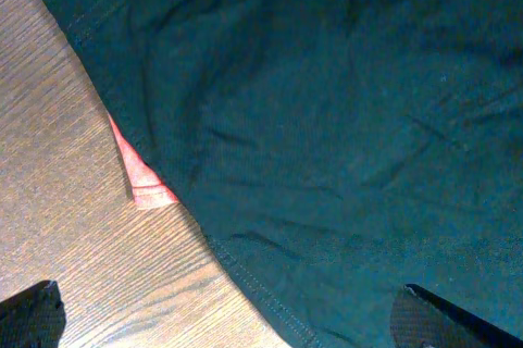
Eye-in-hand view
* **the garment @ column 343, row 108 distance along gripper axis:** 158 millimeters
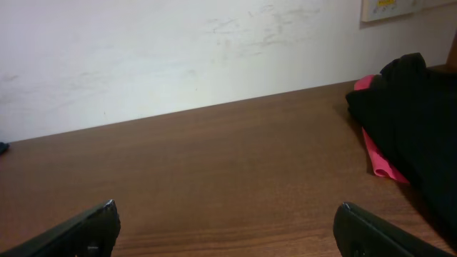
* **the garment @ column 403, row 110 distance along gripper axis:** 287 millimeters
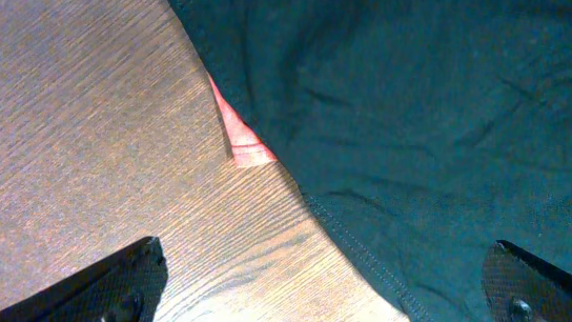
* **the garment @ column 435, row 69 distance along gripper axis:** 158 millimeters
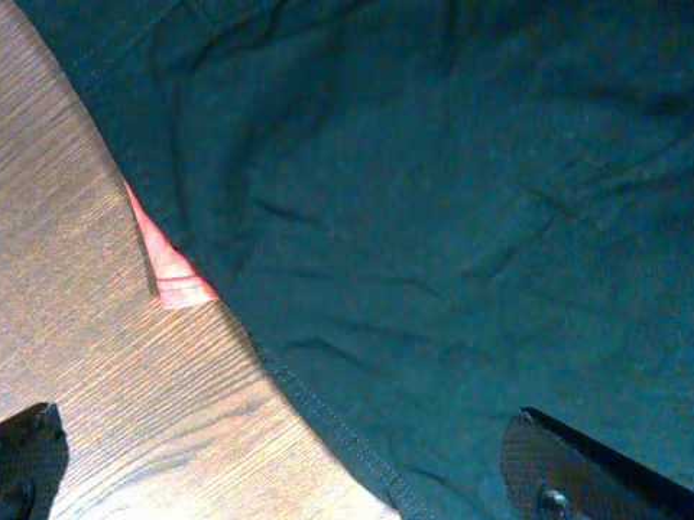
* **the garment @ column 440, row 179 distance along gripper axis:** 157 millimeters
